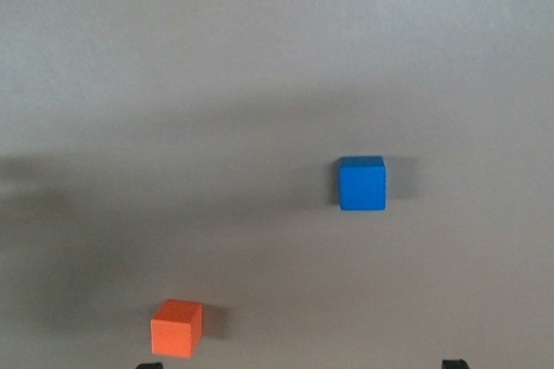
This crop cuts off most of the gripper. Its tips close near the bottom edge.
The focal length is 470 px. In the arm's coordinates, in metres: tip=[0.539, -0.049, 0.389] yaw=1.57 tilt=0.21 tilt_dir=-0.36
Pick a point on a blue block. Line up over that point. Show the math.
Blue block: at (362, 174)
Where the gripper would land: (347, 143)
Gap right in the picture ≈ 0.017 m
Gap up in the picture ≈ -0.024 m
Picture right, in the arm's axes = (cos(yaw), sin(yaw)) = (cos(1.57), sin(1.57)) = (0.001, 1.000)
Picture up, in the arm's axes = (-sin(yaw), cos(yaw)) = (-1.000, 0.001)
Move = gap right × picture right + gap up × picture up = 0.017 × (0.001, 1.000) + (-0.024) × (-1.000, 0.001) = (0.024, 0.017) m
Goal = tip + move = (0.539, -0.049) + (0.024, 0.017) = (0.563, -0.032) m
Length of the move = √(0.024² + 0.017²) = 0.029 m
Lined up before the move (within 0.02 m)? 0.029 ≥ 0.02, so no
